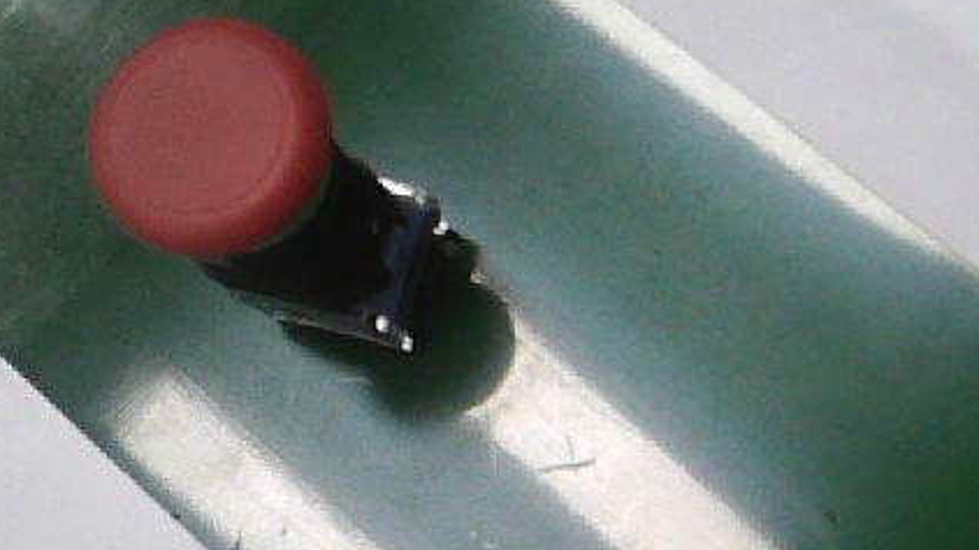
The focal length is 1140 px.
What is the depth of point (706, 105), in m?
0.246
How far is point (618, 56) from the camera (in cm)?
24.9
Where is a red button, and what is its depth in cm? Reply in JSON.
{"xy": [207, 131], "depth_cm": 16.5}
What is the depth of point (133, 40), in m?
0.258
